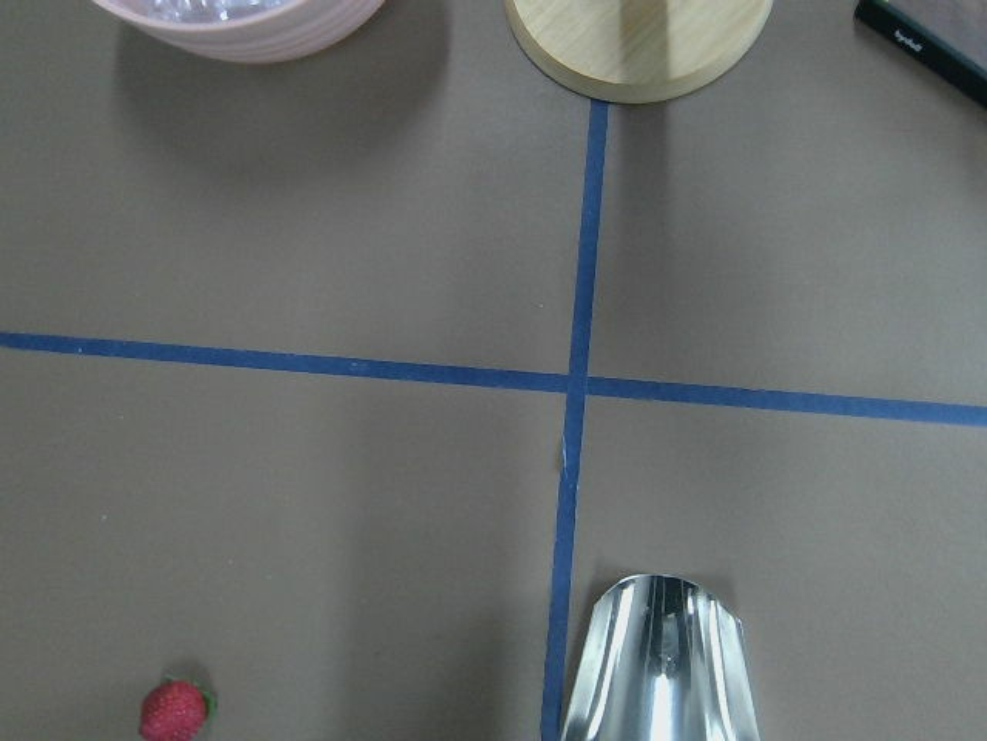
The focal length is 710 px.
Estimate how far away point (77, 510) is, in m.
0.405
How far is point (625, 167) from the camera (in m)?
0.390
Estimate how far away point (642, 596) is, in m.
0.359
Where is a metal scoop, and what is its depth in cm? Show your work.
Location: (663, 664)
Edge pixels: (582, 658), (744, 658)
Span in pixels = 744 - 582 = 162 px
Physical span ≈ 7.8 cm
Distance from the camera = focal length * physical span / span in pixels = 710 * 7.8 / 162 = 34.2 cm
